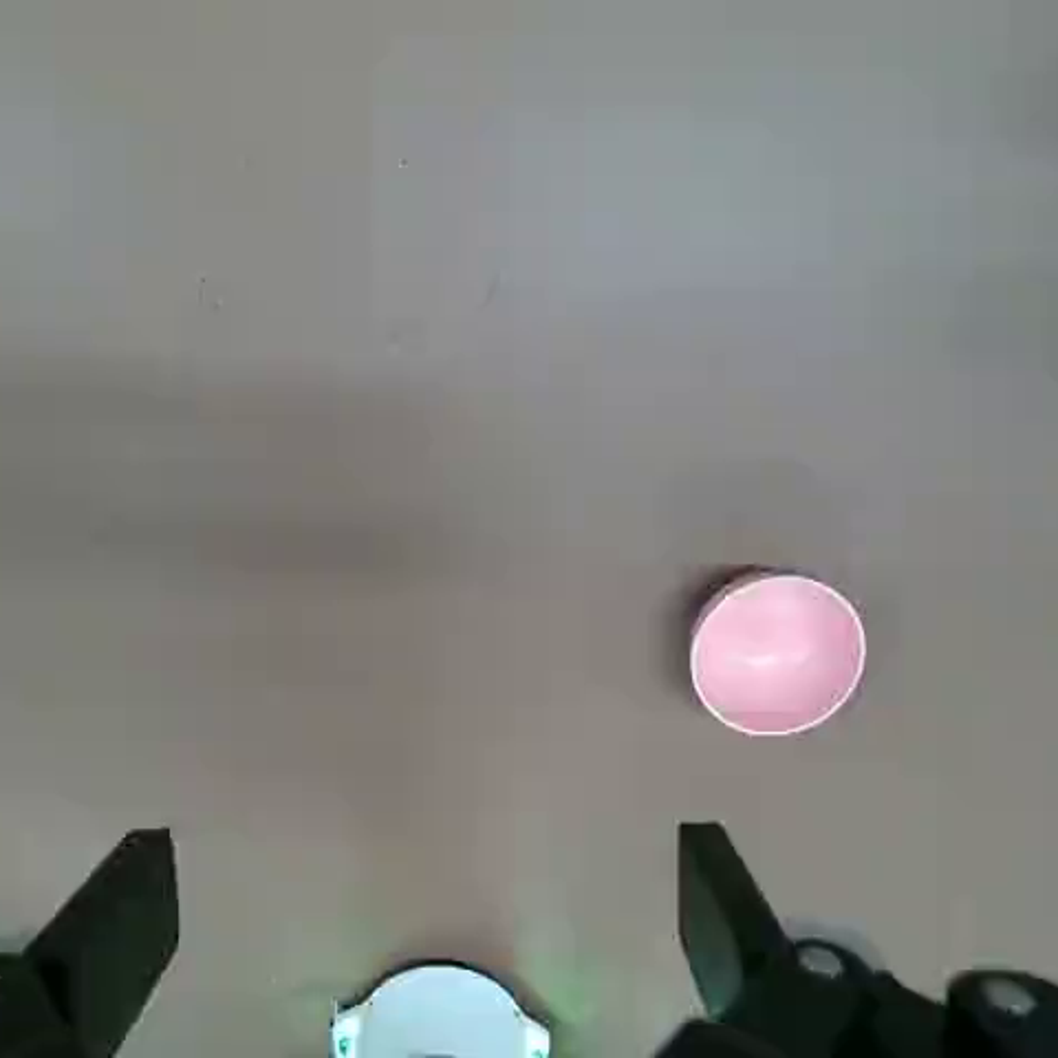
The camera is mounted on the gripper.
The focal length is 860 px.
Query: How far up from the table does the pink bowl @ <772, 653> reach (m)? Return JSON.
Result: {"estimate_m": 0.025}
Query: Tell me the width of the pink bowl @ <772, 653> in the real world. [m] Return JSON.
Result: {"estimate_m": 0.124}
